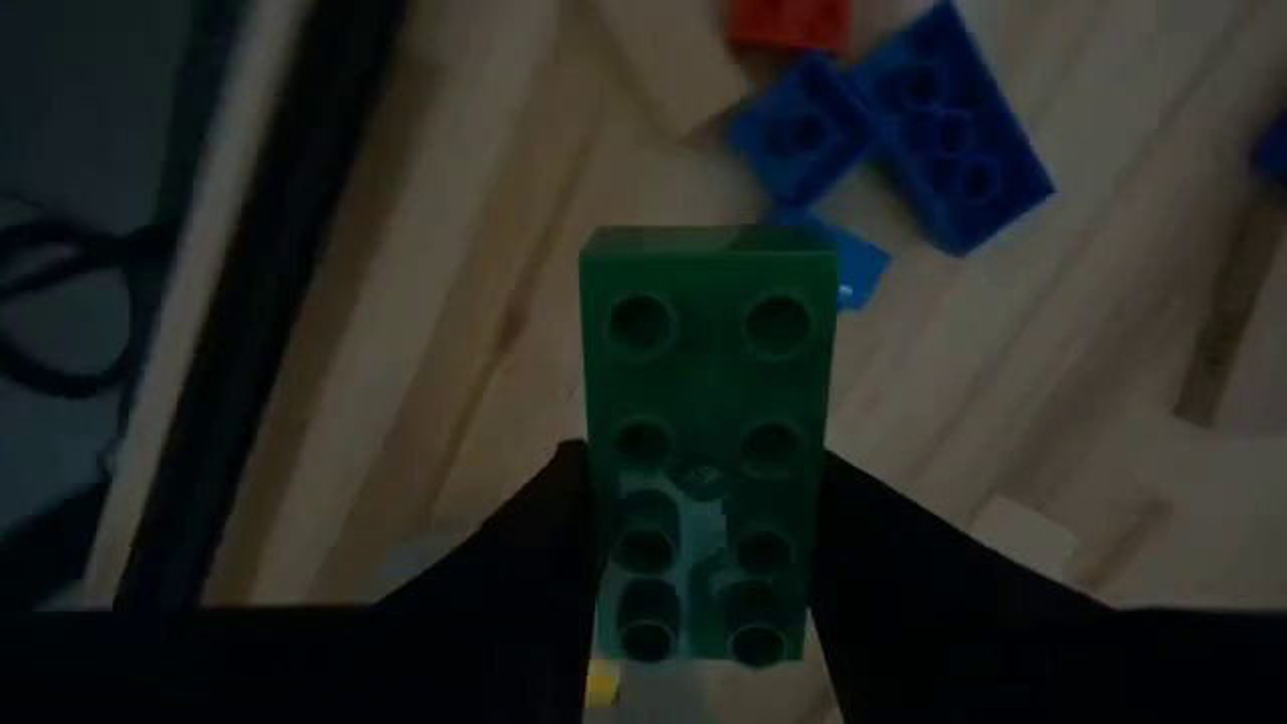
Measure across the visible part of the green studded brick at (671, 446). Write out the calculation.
True size ≈ 3.1 cm
Endpoints: (588, 446), (823, 446)
Size in the image = 823 − 588 = 235 px
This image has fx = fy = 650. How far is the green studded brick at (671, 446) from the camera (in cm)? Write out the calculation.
Depth = focal length × true size / size in the image = 650 × 3.1 / 235 = 8.6 cm
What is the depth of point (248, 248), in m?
0.196
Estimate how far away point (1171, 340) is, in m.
0.224
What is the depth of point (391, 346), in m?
0.221
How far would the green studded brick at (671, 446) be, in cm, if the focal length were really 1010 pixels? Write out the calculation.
Depth = focal length × true size / size in the image = 1010 × 3.1 / 235 = 13.3 cm
